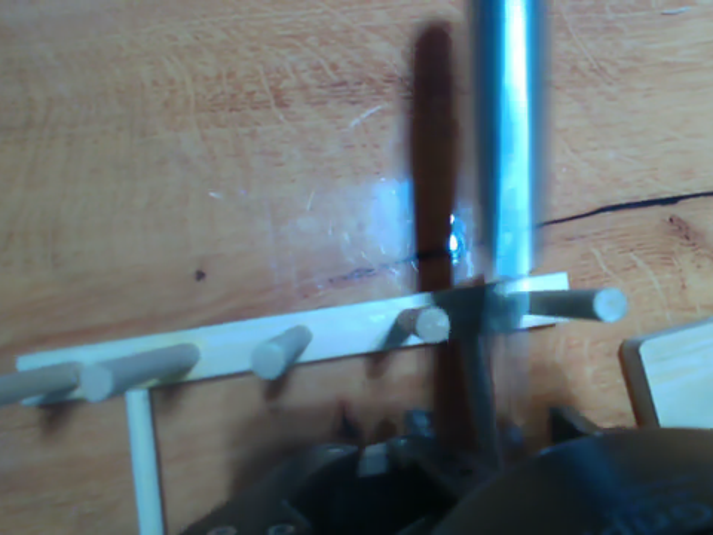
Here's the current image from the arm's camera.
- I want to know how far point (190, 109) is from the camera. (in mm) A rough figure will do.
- 282 millimeters
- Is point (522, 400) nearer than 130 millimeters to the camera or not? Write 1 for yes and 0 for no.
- 0
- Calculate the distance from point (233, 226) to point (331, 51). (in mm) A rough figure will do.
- 85 millimeters
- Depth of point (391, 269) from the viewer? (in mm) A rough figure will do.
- 277 millimeters
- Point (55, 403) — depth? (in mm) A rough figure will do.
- 272 millimeters
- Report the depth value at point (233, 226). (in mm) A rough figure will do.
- 278 millimeters
